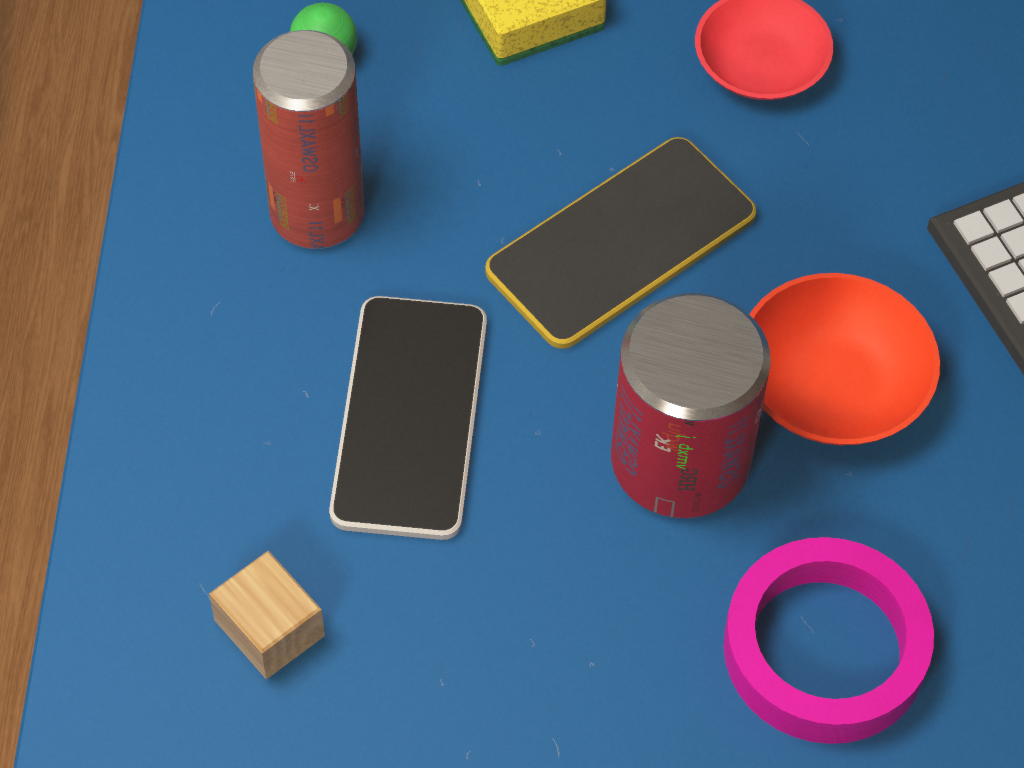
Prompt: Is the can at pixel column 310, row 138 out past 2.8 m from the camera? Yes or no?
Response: no

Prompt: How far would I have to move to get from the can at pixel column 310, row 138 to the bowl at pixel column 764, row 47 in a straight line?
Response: 0.31 m

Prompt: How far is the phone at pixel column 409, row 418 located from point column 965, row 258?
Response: 0.32 m

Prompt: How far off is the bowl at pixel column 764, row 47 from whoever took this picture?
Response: 1.45 m

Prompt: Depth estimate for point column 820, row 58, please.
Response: 1.44 m

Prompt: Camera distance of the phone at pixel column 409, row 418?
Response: 1.31 m

